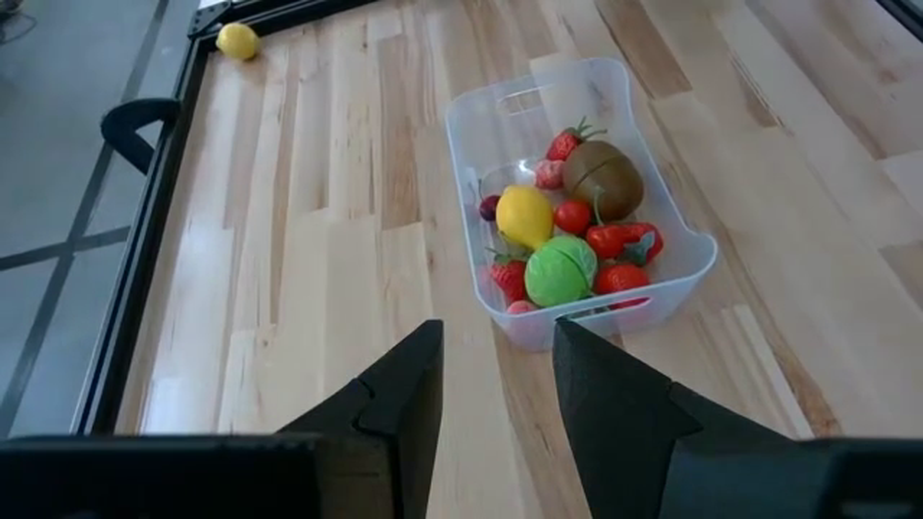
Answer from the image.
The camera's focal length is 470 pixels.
breadth of the produce at (600,172) (cm): 6.2
the yellow toy lemon at (238,41) observed depth (cm): 57.7
